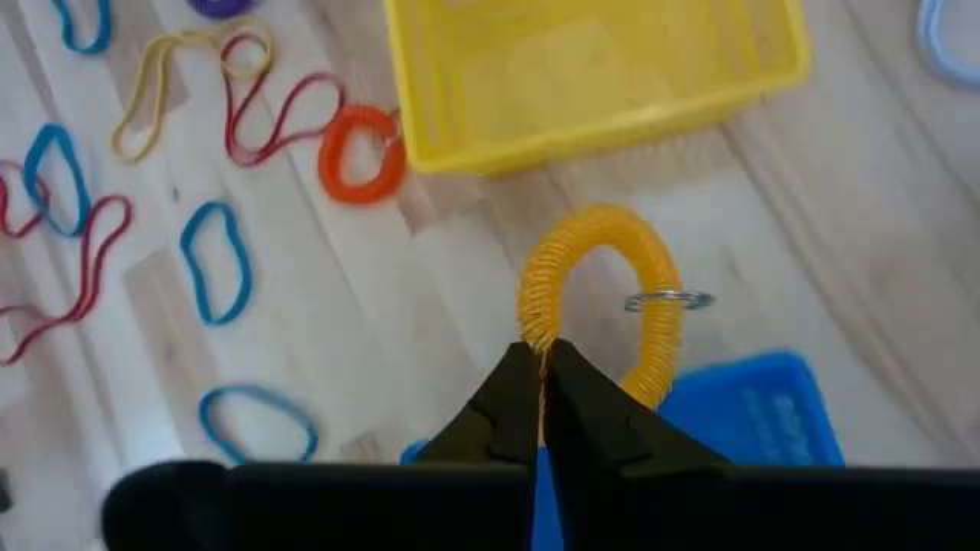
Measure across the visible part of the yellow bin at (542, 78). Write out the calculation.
Real span ≈ 14.7 cm
Edges: (398, 86), (786, 86)
Apparent span = 786 − 398 = 388 px
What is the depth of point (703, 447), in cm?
6.3
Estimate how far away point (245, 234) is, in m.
0.284
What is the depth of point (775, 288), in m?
0.223
